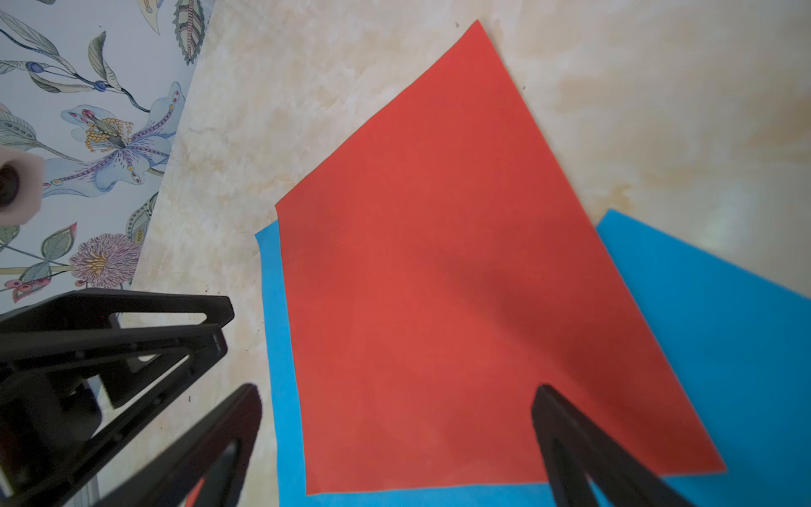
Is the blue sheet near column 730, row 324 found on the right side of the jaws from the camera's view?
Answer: Yes
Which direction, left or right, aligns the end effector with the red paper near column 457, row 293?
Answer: Right
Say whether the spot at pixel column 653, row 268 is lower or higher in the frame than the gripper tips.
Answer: Higher
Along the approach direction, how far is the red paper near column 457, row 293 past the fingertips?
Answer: About 5.0cm
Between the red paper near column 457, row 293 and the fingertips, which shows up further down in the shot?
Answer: The fingertips
